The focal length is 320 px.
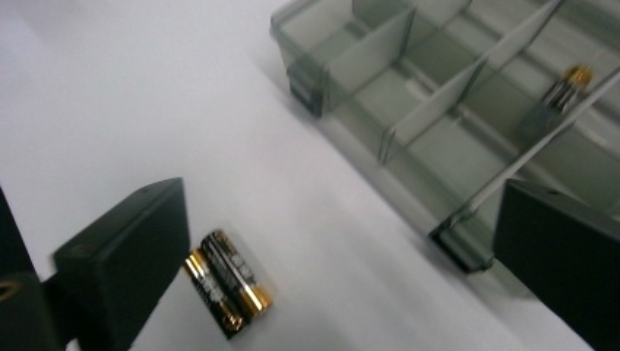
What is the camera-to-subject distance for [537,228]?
7.6 centimetres

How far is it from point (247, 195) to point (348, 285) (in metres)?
0.077

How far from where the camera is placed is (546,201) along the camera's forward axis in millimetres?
74

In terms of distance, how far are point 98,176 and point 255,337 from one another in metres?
0.142

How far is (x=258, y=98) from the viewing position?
21.1 centimetres

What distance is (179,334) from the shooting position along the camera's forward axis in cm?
16.5

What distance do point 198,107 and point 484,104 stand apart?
177 millimetres

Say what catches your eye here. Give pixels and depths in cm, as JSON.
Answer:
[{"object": "open compartment box", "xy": [452, 110], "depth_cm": 19.2}]

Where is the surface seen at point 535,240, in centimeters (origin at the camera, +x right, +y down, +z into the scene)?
(5.5, 1.6, 7.7)

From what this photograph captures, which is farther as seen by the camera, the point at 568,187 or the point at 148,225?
the point at 568,187

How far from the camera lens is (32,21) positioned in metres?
0.257

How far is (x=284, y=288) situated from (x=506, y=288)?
4.35 inches

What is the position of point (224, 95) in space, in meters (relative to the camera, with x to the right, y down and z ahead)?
(-0.057, -0.055, 0.215)

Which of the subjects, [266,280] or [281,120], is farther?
[281,120]

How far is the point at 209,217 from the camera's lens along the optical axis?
186mm

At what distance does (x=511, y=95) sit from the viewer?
0.515 ft

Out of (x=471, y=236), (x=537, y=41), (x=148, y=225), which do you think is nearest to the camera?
(x=148, y=225)

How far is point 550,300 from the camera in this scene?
0.073m
